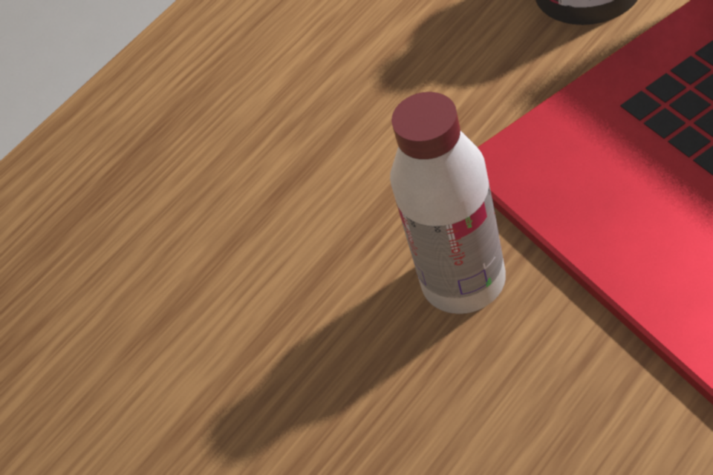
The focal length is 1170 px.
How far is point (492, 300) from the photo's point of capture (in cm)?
61.8

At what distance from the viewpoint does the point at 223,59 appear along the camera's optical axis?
0.78 m

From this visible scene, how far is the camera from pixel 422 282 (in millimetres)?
614

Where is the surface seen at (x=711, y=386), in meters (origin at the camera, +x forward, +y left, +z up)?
(0.551, -0.167, -0.070)

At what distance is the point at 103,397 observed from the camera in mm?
635

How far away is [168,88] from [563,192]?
282mm

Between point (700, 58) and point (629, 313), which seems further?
point (700, 58)

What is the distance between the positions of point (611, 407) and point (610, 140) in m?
0.16

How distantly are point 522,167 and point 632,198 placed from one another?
64 millimetres

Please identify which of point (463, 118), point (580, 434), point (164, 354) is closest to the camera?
point (580, 434)

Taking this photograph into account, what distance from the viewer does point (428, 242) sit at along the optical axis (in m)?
0.57

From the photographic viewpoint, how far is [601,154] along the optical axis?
0.65 meters

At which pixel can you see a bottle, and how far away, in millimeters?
[445,205], 547 millimeters

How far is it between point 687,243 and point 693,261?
12 millimetres

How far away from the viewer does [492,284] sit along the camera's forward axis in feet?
2.00

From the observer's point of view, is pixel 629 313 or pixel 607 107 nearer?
pixel 629 313

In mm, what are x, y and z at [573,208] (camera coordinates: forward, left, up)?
(630, -117, 15)

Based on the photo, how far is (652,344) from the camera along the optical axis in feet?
1.89
